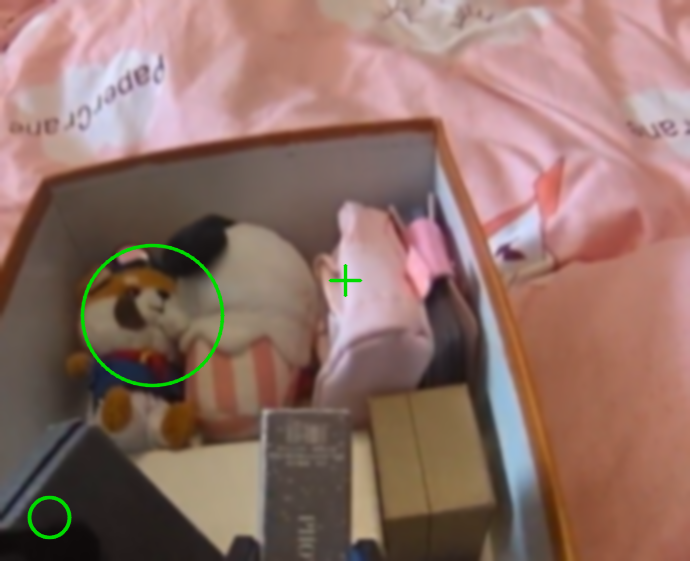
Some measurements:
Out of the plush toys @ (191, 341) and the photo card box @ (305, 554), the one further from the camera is the plush toys.
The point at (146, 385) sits 30 centimetres from the camera.
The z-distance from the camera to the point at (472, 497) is 23 centimetres.
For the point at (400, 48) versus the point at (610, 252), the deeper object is the point at (400, 48).
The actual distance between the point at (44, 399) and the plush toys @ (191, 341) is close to 8 centimetres.
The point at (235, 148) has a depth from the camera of 32 centimetres.
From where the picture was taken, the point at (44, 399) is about 28 centimetres away.
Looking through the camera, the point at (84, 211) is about 33 centimetres away.
